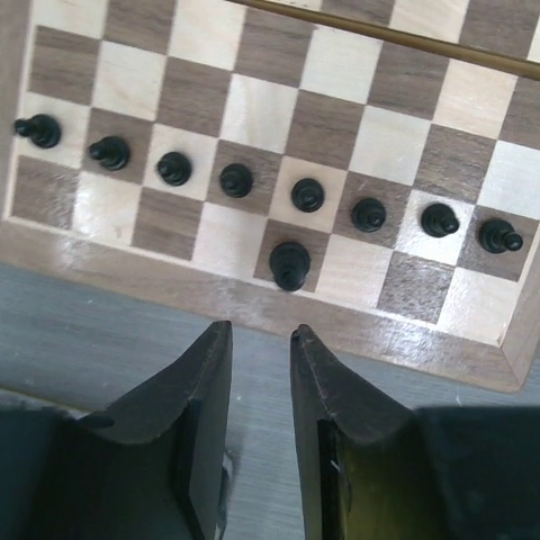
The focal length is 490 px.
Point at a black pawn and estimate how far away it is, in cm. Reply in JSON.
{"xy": [39, 128], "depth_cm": 21.7}
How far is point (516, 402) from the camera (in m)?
0.264
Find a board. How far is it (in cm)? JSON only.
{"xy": [225, 83], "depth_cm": 21.8}
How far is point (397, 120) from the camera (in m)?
0.217
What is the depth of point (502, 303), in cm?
23.1
